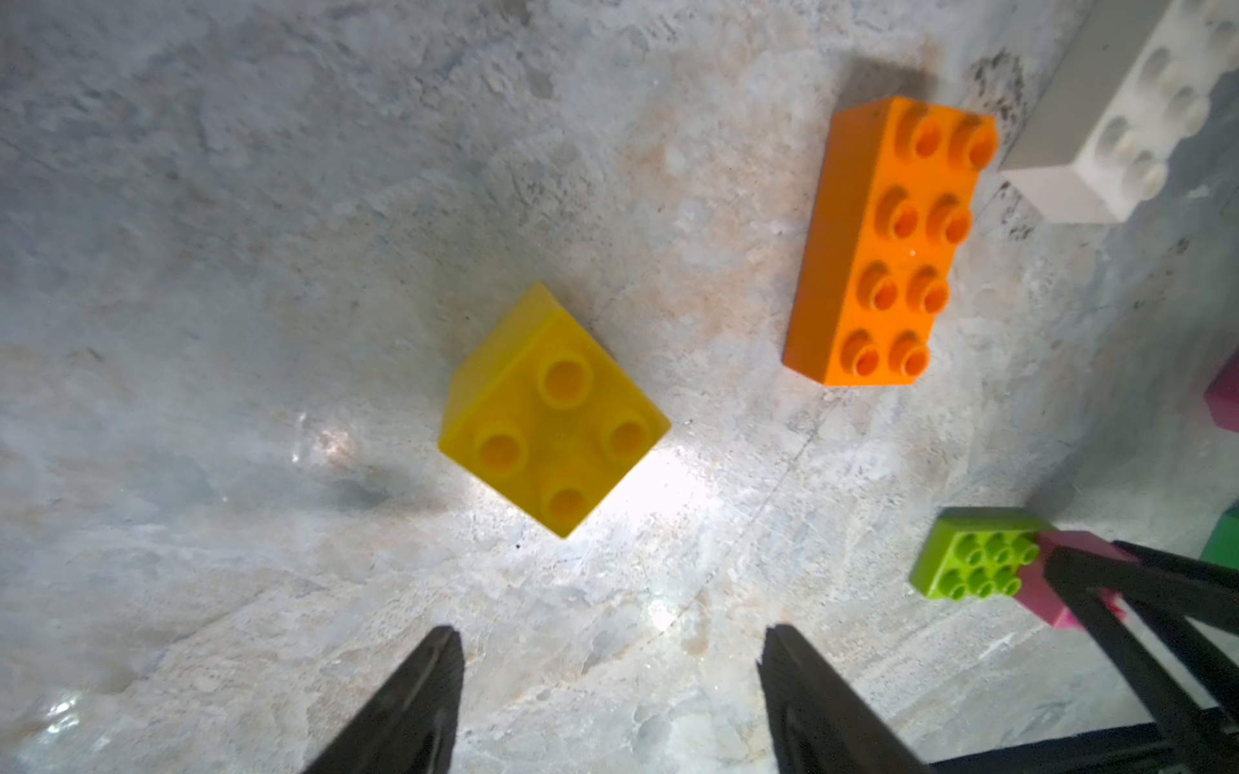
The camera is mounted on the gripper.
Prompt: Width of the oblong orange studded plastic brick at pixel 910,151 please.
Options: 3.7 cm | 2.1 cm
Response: 3.7 cm

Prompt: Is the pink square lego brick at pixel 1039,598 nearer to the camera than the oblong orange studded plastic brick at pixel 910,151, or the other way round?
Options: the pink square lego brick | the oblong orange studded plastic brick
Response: the oblong orange studded plastic brick

